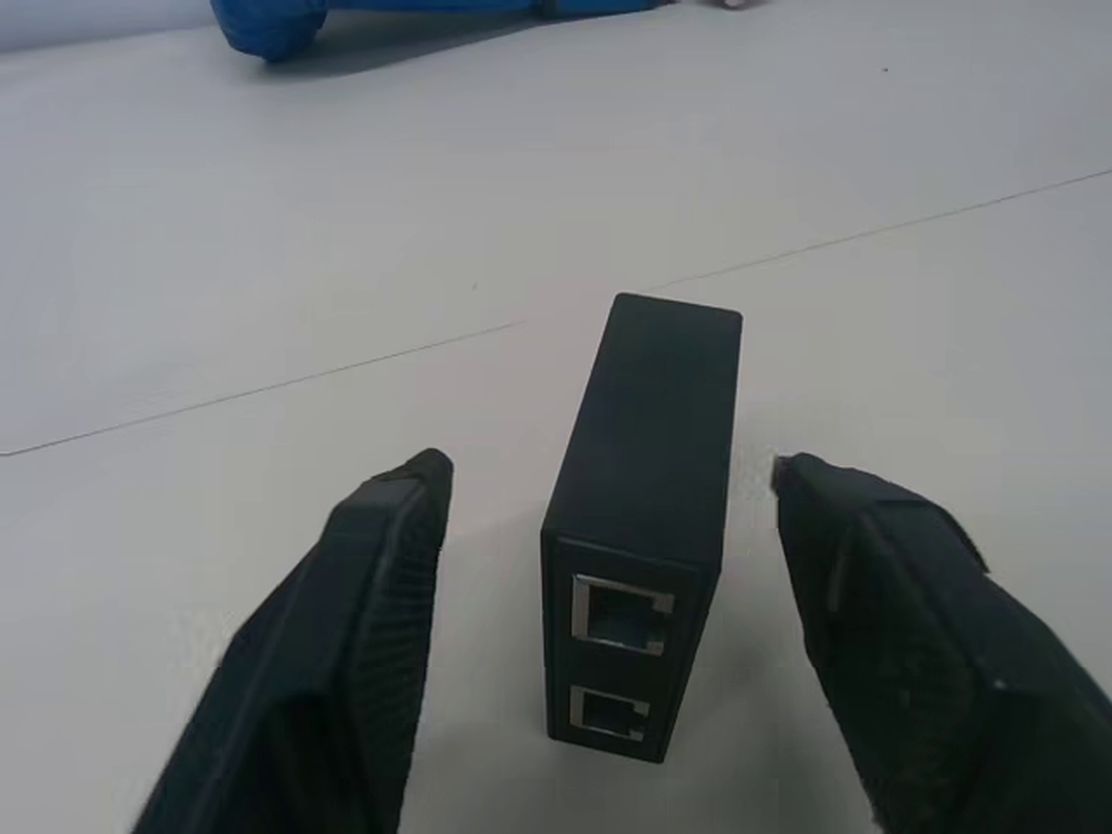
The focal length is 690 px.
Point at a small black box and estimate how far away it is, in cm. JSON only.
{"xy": [635, 522], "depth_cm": 8.2}
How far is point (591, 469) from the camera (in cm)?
8.8
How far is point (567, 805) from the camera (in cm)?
10.3
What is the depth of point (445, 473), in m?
0.11
